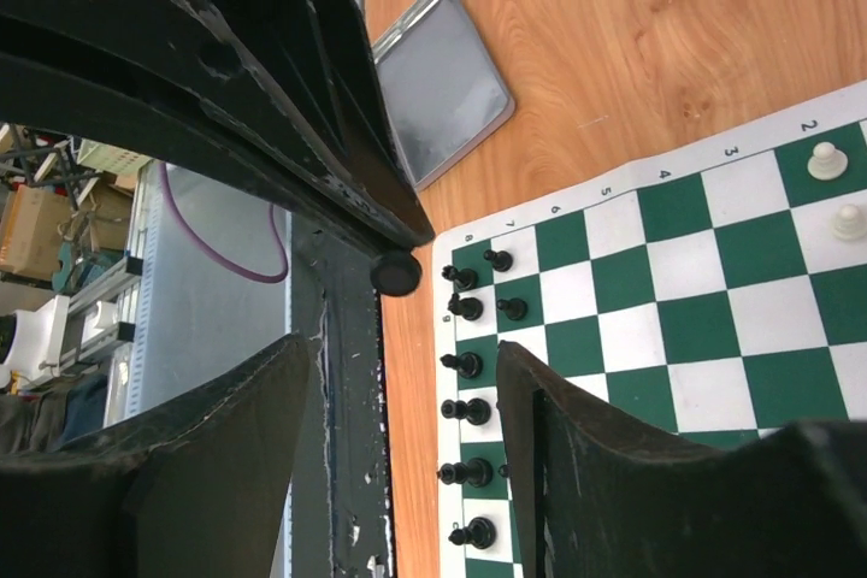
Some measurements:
claw tip to the black pawn @ (513,306) distance (cm): 22.2
claw tip to the board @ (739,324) distance (cm): 21.6
